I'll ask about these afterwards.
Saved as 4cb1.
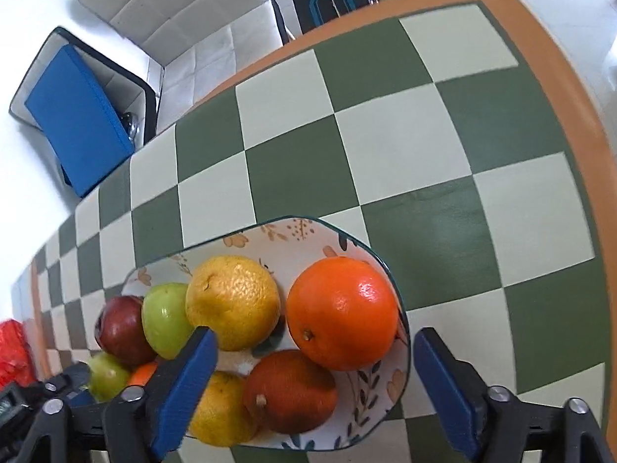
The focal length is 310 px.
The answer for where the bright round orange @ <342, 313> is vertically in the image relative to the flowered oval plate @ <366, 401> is up.
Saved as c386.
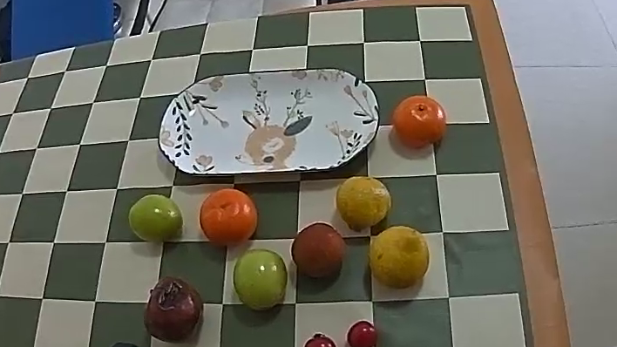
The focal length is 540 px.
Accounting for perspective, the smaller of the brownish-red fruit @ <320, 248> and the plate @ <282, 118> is the brownish-red fruit.
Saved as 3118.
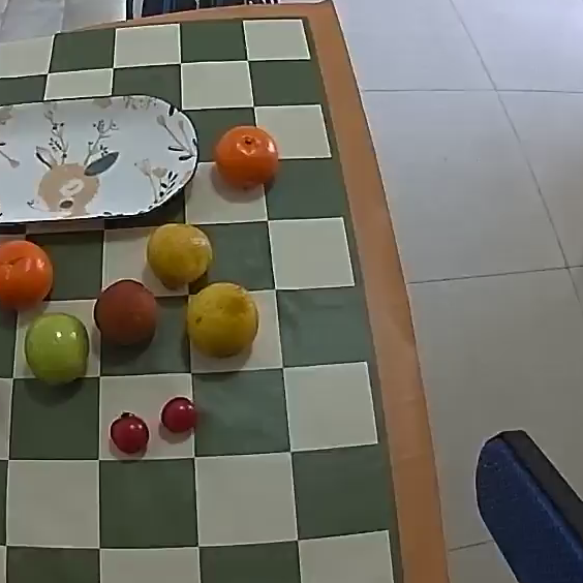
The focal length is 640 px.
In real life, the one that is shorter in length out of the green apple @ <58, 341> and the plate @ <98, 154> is the green apple.
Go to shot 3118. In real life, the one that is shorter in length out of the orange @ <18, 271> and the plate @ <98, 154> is the orange.
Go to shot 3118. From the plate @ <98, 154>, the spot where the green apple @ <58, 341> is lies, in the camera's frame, 0.4 in to the left, 6.8 in down and 5.4 in back.
